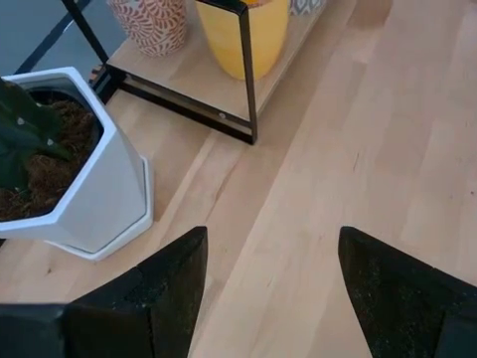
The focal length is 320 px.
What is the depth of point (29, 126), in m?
0.207
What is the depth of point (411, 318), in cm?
6.6
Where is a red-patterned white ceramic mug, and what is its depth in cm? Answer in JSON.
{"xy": [152, 19], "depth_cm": 33.2}
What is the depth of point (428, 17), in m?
0.439
